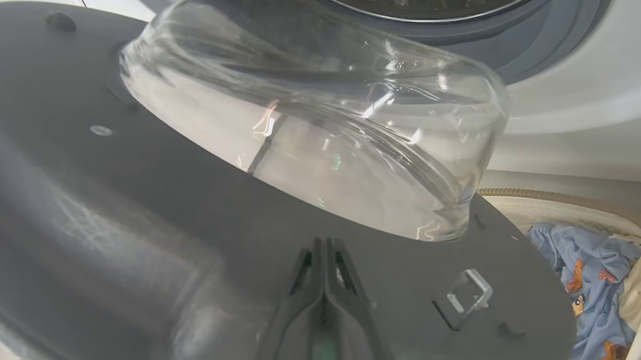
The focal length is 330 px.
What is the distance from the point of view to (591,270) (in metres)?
0.433

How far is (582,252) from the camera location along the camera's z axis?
0.443 metres

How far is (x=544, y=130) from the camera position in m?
0.355

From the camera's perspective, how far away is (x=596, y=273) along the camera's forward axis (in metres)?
0.424
